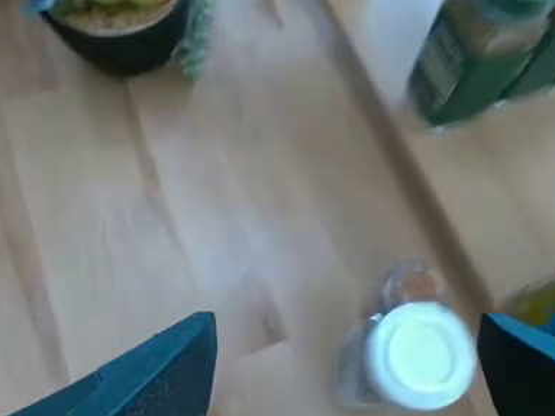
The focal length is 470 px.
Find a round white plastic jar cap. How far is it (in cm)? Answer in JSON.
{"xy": [420, 357], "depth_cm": 19.5}
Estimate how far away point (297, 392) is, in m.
0.289
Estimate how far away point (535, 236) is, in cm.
29.0
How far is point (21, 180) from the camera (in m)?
0.314
